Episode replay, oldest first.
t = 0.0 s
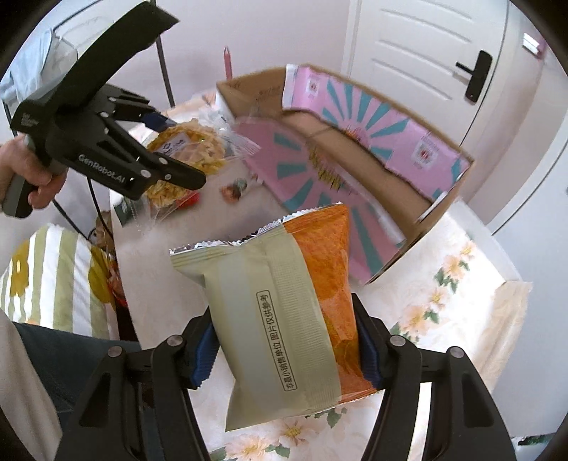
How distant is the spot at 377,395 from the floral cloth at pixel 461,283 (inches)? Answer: Around 6.7 inches.
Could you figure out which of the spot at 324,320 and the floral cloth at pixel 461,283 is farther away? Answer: The floral cloth at pixel 461,283.
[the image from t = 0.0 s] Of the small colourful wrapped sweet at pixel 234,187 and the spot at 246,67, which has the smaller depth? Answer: The small colourful wrapped sweet at pixel 234,187.
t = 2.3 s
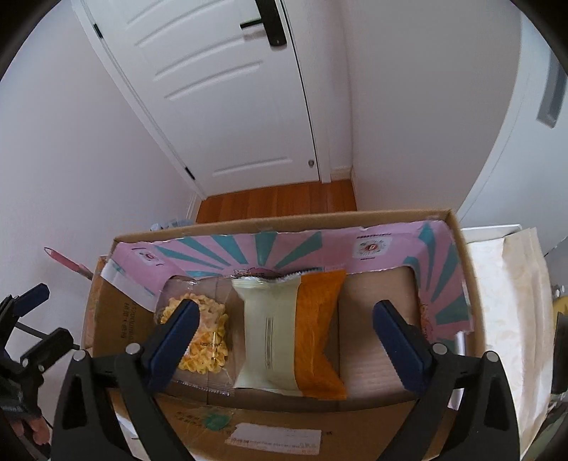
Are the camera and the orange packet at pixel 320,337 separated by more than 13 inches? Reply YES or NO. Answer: NO.
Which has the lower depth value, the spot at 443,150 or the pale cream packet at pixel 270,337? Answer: The pale cream packet at pixel 270,337.
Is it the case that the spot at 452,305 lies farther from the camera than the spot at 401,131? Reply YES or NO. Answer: NO.
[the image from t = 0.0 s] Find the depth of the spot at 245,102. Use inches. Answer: Around 7.9 inches.
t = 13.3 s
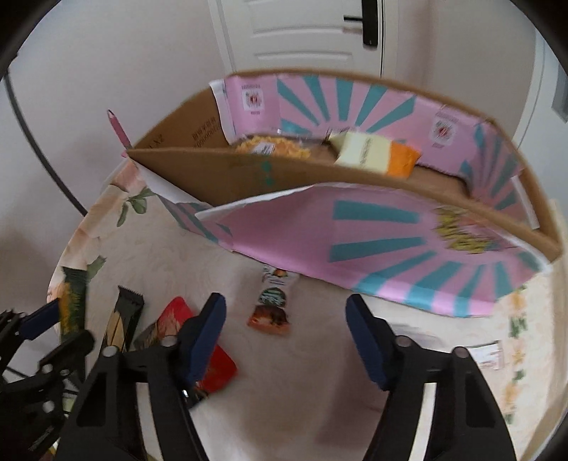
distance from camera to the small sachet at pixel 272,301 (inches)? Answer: Around 6.0 inches.
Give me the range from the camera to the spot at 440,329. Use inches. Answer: Around 5.0 inches.
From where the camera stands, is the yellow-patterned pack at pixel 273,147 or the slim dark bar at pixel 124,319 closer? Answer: The slim dark bar.
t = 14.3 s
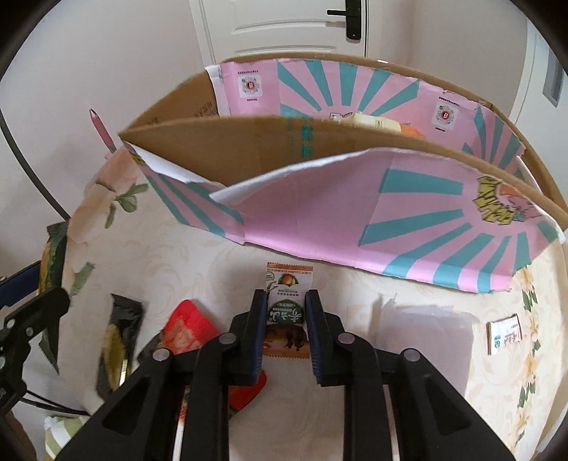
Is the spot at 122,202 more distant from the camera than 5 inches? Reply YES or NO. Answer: YES.
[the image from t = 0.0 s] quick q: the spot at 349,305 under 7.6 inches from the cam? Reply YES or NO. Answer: YES.
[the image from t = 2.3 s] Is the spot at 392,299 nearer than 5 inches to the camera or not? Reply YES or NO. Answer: NO.
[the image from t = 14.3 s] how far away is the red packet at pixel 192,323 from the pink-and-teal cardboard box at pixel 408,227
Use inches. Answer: Around 5.4 inches.
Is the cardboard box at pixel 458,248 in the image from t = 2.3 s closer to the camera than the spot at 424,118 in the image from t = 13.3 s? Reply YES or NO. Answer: YES.
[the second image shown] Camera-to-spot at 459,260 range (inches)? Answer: Around 4.3 inches.
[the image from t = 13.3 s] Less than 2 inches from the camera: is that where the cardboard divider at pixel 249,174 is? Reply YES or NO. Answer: NO.
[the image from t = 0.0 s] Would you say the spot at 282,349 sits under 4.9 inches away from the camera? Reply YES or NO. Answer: YES.
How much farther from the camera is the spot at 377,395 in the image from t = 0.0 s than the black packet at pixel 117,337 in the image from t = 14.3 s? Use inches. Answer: 1.0 inches.
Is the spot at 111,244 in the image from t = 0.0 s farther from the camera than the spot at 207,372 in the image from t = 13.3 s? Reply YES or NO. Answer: YES.
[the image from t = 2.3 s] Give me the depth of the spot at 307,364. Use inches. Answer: Around 5.6 inches.
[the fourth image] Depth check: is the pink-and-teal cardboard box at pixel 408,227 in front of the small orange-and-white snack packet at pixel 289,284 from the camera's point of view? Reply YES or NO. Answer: YES.
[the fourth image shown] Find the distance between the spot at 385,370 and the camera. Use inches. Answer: Around 2.5 inches.
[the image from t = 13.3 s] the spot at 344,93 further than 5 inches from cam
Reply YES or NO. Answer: YES.
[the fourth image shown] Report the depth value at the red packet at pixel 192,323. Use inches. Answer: Around 4.7 inches.
